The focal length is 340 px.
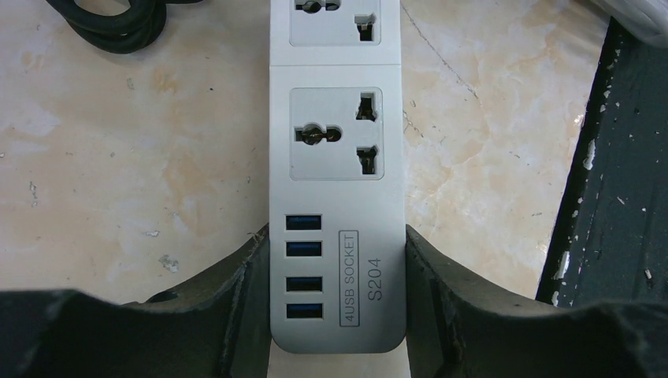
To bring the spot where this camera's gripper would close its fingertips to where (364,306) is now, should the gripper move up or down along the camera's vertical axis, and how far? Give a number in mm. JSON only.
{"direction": "down", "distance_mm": 22}

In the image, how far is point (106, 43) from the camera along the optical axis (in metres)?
0.141

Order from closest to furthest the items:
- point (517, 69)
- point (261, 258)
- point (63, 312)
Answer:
point (63, 312) < point (261, 258) < point (517, 69)

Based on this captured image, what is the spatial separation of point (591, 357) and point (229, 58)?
174 mm

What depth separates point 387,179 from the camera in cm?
12.2

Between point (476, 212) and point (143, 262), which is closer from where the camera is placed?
point (143, 262)

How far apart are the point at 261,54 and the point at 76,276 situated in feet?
0.421

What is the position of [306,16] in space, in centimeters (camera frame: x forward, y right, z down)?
(12.6, -1.2, -6.4)

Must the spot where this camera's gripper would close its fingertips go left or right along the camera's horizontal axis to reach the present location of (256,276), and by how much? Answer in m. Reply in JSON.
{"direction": "left", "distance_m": 0.025}

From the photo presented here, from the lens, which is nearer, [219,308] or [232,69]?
[219,308]

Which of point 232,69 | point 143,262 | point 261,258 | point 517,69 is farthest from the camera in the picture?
point 517,69

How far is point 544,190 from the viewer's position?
17.8 cm

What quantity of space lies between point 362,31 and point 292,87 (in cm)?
3.5

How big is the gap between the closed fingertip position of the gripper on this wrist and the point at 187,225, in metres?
0.067

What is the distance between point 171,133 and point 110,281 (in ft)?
0.225

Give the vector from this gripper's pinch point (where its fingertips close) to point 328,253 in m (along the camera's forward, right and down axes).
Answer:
(-0.030, -0.004, 0.003)

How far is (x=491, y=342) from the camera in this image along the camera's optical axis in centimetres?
5.8

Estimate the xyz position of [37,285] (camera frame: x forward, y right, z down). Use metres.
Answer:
(0.137, -0.123, 0.039)

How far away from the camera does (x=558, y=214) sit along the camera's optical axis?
177 millimetres

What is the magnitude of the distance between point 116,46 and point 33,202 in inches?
2.97

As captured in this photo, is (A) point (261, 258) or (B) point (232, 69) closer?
(A) point (261, 258)

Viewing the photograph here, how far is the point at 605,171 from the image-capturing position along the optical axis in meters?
0.184

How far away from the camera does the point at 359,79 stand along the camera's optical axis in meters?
0.124

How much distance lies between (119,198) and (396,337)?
129 millimetres

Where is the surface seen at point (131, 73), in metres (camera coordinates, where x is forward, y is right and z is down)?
(0.159, -0.098, -0.054)

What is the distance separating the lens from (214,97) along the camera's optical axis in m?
0.162

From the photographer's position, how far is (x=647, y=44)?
0.670 feet
